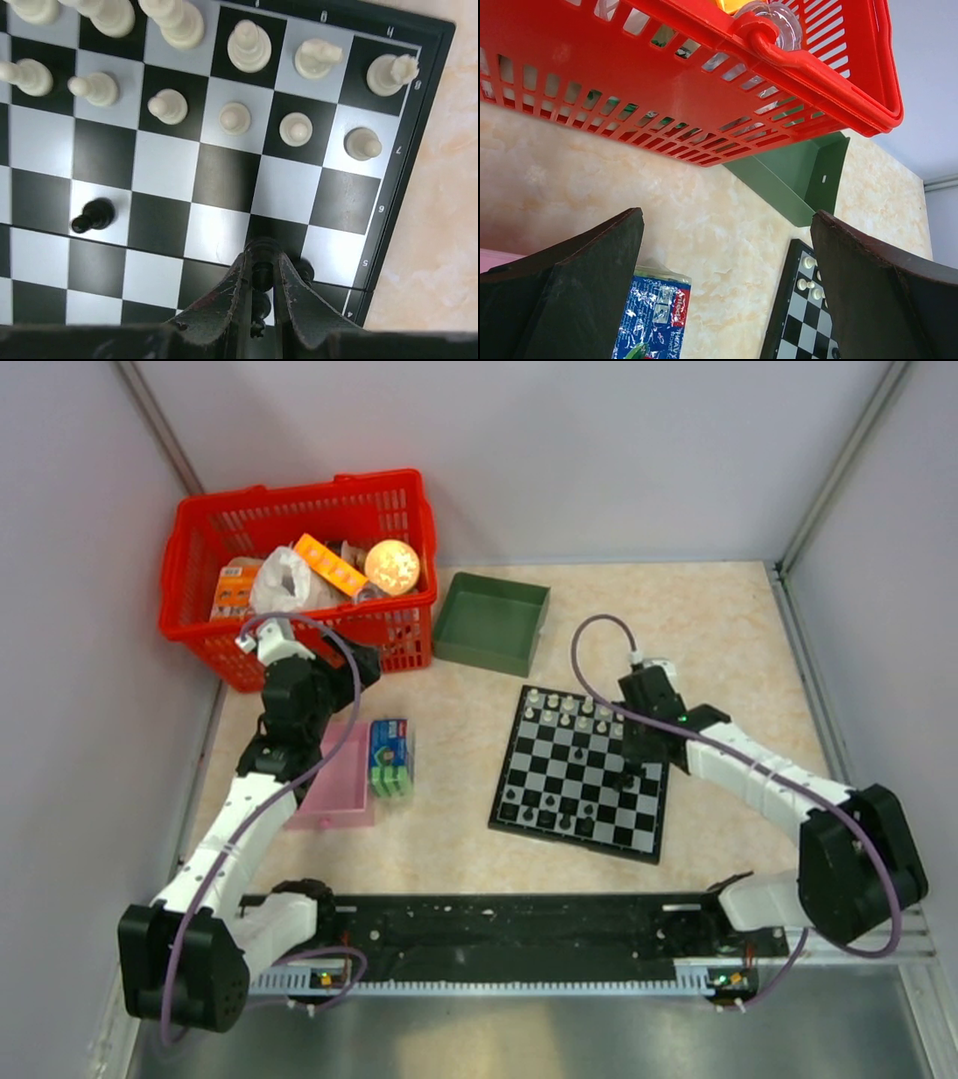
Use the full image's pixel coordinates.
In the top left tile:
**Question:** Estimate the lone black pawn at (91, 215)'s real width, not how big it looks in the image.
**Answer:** Best guess: 0.014 meters.

